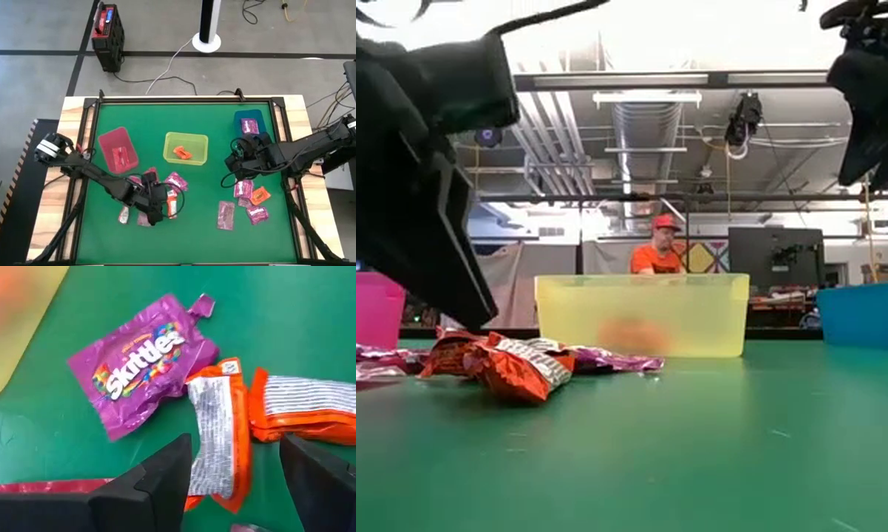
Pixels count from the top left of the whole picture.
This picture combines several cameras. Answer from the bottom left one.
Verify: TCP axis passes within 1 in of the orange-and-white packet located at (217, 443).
Yes
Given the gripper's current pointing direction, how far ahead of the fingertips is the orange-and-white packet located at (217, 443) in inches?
Roughly 0.3 in
